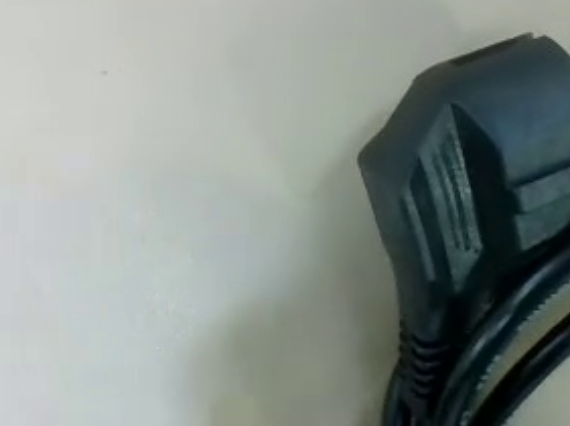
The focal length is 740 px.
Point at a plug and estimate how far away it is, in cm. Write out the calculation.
Position in the image: (493, 159)
Opposite edges: (411, 85), (547, 241)
Size in pixels = √((547 − 411)² + (241 − 85)²) = 207 px
Physical size ≈ 3.3 cm
Depth = focal length × physical size / size in pixels = 740 × 3.3 / 207 = 11.8 cm
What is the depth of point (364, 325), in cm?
15.5
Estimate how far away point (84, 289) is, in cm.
15.7
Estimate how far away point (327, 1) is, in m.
0.136
